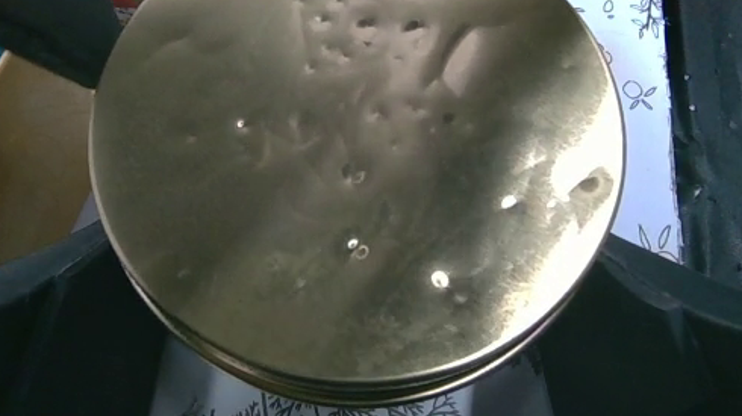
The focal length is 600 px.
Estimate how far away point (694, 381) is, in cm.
6.9
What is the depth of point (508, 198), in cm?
8.3
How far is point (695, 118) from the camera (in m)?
0.170
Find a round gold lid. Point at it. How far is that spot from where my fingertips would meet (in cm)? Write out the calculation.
Where the fingertips would meet: pixel (350, 200), depth ≈ 14.9 cm
Round gold lid: pixel (356, 152), depth ≈ 8.6 cm
Ahead = object depth - fingertip depth = 8.6 - 14.9 = -6.3 cm
Right of the fingertips ≈ 0.1 cm
Down from the fingertips ≈ -1.5 cm
Straight-line distance = √(ahead² + right² + down²) = √((-6.3)² + 0.1² + (-1.5)²) = 6.5 cm
